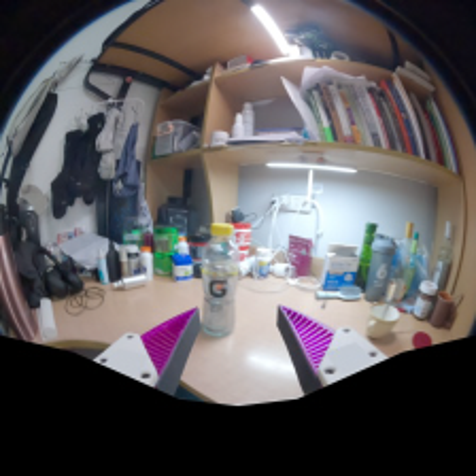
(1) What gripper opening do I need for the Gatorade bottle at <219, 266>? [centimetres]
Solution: 6.4 centimetres
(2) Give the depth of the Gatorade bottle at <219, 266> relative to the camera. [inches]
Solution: 12.9 inches
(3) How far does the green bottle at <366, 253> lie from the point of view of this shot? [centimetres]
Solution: 55.7 centimetres
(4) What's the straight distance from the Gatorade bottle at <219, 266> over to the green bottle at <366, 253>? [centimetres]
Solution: 54.9 centimetres
